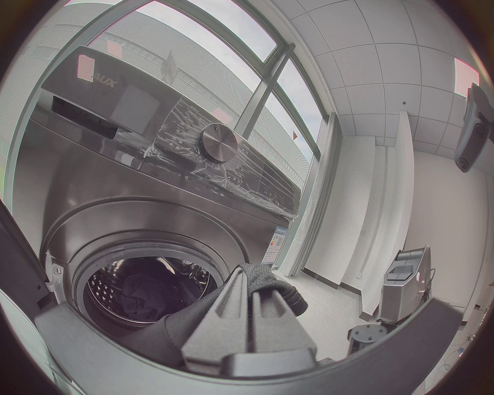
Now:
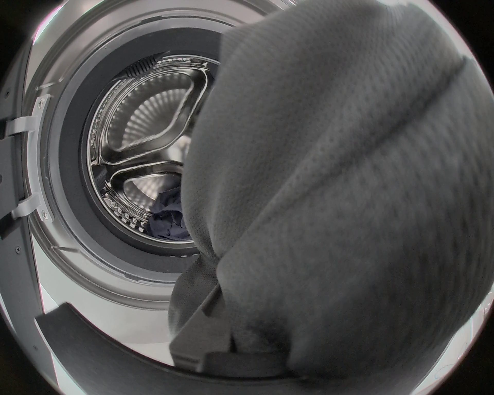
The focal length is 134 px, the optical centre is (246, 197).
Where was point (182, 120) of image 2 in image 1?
hidden
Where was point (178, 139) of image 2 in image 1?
hidden
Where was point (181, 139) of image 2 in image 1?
hidden
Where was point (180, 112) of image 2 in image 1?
hidden
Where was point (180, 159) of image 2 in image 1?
hidden
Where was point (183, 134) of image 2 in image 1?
hidden
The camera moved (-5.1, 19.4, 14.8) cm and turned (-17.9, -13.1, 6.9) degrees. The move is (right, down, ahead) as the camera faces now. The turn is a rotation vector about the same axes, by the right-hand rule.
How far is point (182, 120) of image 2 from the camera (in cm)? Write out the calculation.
In image 1: hidden, so can't triangulate
Depth by eye ≈ 31.1 cm
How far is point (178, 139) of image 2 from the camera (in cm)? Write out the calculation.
In image 1: hidden, so can't triangulate
Depth by eye ≈ 32.4 cm
